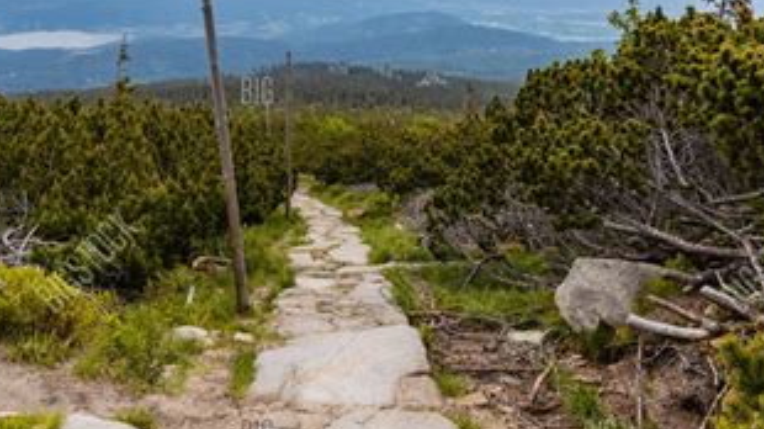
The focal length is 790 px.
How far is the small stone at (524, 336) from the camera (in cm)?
649.6
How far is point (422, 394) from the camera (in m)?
5.305
